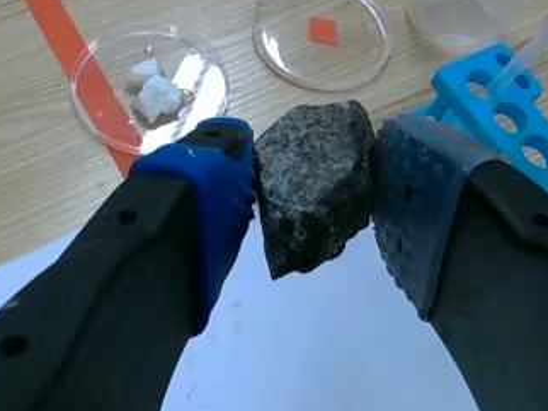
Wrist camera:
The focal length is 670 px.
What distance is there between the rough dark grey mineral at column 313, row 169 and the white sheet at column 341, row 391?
roughly 21.5cm

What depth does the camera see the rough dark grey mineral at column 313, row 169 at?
It's roughly 14.1cm from the lens.

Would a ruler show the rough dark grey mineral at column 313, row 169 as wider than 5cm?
no

